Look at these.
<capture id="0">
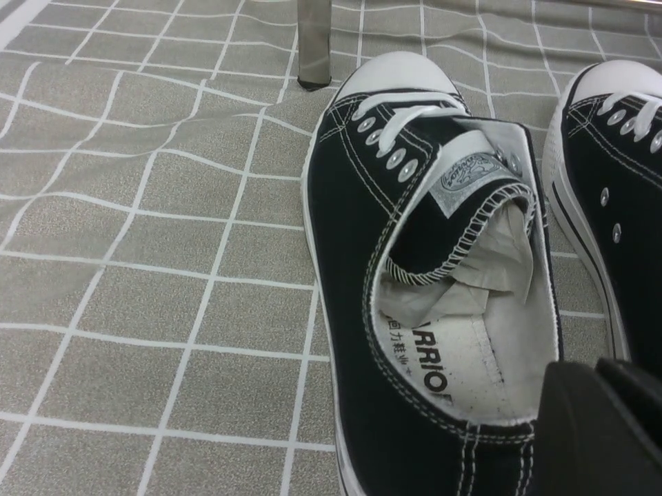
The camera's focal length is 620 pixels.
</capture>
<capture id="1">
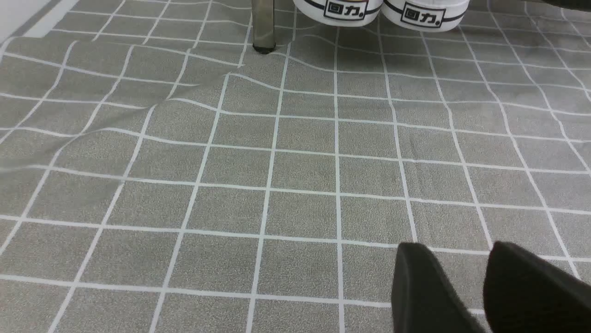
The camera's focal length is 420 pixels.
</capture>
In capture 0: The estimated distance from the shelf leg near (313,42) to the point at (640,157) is 221 mm.
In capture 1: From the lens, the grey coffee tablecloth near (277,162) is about 302 mm away.
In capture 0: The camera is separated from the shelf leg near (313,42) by 398 mm.
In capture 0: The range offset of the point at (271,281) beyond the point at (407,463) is 120 mm.
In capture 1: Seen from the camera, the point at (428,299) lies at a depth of 89 mm.
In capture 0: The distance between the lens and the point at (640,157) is 254 mm.
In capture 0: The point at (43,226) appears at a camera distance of 302 mm.
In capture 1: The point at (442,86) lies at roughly 385 mm from the camera.
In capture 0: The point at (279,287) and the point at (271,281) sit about 5 mm from each other.
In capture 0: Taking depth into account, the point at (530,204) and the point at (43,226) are 225 mm apart.
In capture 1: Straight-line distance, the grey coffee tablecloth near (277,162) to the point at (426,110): 144 mm.
